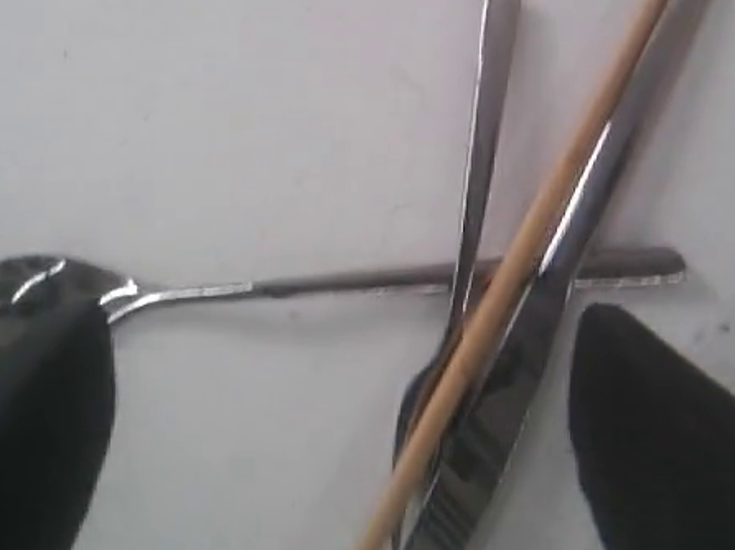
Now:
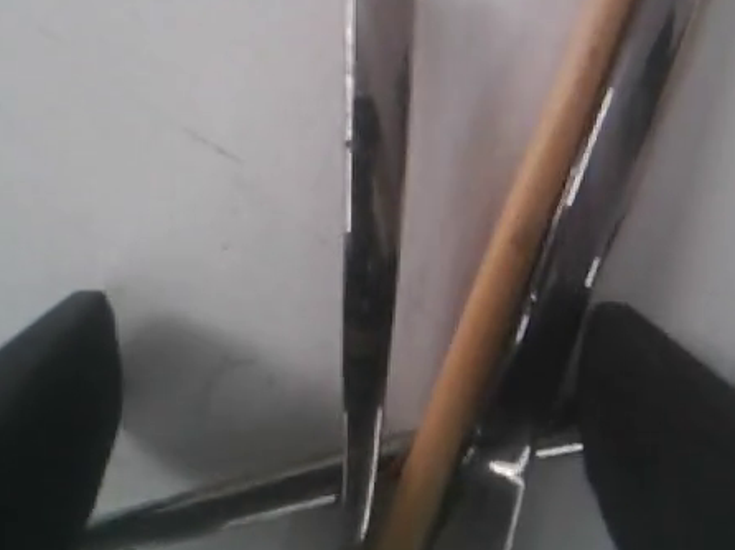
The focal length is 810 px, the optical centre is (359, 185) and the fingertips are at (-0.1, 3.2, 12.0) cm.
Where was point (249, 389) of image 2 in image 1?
[408, 220]
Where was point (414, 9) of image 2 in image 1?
[517, 21]
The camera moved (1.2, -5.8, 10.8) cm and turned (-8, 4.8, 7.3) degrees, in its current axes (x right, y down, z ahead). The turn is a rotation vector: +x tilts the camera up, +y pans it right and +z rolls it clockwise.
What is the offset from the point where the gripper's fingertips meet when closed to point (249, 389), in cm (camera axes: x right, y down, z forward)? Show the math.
Match in image 1: (408, 220)
Lens distortion: small
With the camera's turn undone = (408, 220) rotated by (8, -4.8, -7.3) degrees = (337, 105)
Shift in y = 105 - 389 = -284 px
Pixels from centre = 105 - 185 = -80 px
Depth = (focal length · move down - pixels from centre · move ahead) / shift = (810 · (-5.8) - (-80) · 10.8) / (-284) = (-4698 - (-864)) / (-284) = -3834 / (-284) = 13.5 cm
Right of the camera = (x - centre x) · depth / focal length = (249 - 359) · 13.5 / 810 = -1.8 cm
Down from the camera = (y - centre y) · depth / focal length = (389 - 185) · 13.5 / 810 = 3.4 cm
Offset = (right, down, depth) - fingertips = (-1.8, 3.4, 13.5) - (-0.1, 3.2, 12.0) = (-1.7, 0.2, 1.5) cm
Between the fingers? maybe
